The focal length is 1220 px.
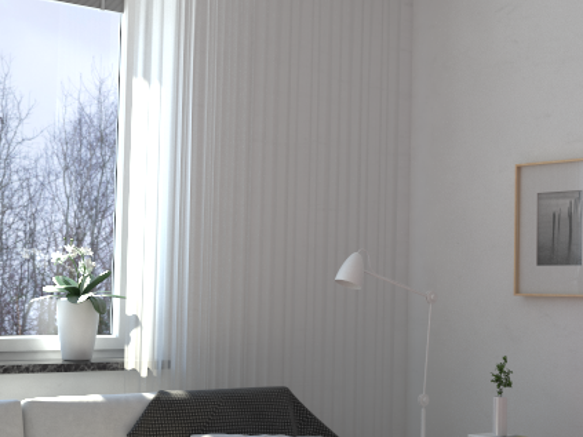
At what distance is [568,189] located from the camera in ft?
15.1

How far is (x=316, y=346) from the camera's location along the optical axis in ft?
16.3

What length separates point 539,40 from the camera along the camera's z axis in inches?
190

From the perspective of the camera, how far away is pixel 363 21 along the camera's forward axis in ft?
16.9

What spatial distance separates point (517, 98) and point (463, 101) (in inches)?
12.3

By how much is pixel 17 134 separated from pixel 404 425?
2.06 m

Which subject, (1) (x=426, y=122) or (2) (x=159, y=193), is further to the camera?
(1) (x=426, y=122)

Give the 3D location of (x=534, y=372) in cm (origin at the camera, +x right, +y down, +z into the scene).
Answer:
(95, 61, 474)

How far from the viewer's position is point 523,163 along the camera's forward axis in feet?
15.9

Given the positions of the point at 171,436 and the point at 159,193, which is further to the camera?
the point at 159,193

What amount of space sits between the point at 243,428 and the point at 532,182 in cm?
147

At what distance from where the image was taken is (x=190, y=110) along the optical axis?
463 cm

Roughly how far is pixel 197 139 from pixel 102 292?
2.29ft

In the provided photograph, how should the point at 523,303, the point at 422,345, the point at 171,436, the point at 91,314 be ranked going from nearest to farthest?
the point at 171,436, the point at 91,314, the point at 523,303, the point at 422,345

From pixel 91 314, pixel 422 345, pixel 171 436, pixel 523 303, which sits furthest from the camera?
pixel 422 345

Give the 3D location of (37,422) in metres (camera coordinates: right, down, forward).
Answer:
(-0.80, 0.65, 3.97)

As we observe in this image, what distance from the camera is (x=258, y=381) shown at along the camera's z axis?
4.77 metres

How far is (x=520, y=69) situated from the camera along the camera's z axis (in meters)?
4.89

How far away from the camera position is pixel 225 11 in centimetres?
474

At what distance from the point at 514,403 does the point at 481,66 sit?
4.59 ft

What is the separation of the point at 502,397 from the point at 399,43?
1722 millimetres

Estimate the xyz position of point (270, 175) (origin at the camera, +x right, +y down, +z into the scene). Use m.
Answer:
(-0.08, -0.17, 4.84)
